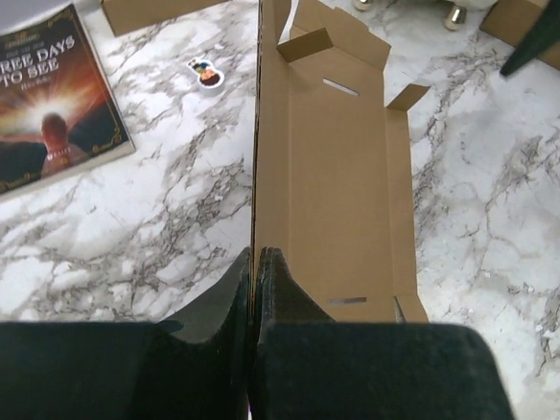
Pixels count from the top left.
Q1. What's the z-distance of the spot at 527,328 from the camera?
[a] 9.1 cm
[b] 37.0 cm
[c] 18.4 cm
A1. [b] 37.0 cm

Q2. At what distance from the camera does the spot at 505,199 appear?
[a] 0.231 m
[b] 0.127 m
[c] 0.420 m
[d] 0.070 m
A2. [c] 0.420 m

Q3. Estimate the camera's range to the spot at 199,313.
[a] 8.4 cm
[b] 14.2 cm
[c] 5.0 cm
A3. [a] 8.4 cm

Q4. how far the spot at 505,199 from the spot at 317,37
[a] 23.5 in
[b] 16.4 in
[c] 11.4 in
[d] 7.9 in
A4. [c] 11.4 in

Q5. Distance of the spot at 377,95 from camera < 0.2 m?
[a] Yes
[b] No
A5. [b] No

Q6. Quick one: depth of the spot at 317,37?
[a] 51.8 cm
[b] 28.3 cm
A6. [b] 28.3 cm

